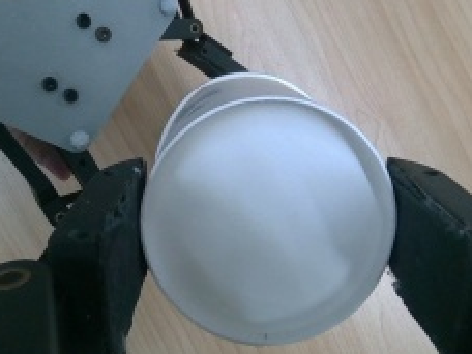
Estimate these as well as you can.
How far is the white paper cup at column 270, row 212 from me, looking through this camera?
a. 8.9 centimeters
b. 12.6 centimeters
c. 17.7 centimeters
a
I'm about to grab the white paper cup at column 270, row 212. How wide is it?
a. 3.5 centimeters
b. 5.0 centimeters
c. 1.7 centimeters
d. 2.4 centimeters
b
